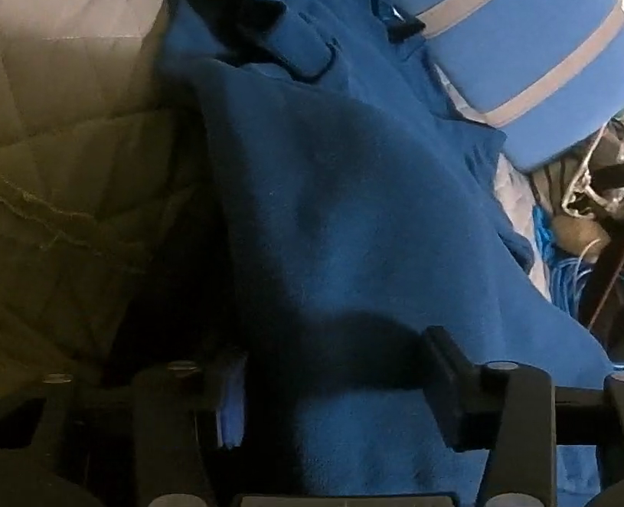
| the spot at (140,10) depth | 27.7 cm. |
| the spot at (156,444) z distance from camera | 7.7 cm. |
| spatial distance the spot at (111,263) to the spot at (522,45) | 72.8 cm. |
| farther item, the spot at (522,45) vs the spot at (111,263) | The spot at (522,45). |
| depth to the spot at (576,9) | 72.8 cm. |
